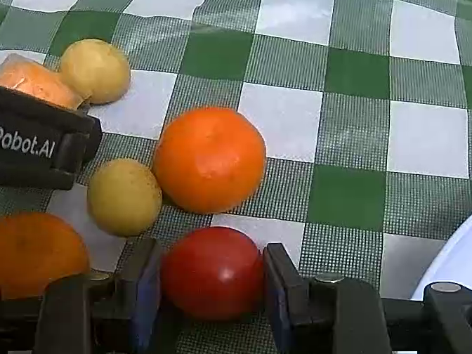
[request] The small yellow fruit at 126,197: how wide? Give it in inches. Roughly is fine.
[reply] 1 in
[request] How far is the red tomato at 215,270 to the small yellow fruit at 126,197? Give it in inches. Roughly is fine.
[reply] 2 in
